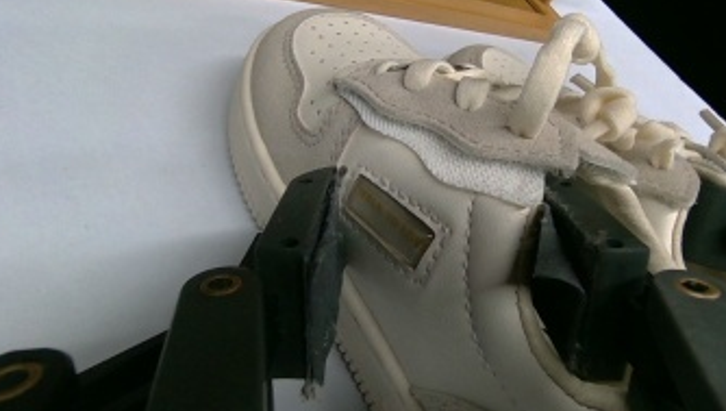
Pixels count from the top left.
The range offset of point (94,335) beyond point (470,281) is 0.9 inches.
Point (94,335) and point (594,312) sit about 3.9 inches from each other.
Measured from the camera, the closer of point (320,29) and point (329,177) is point (329,177).
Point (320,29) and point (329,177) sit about 2.7 inches from each other.
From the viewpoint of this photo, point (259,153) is 4.7 inches away.
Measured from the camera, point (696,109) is 15.0 inches away.
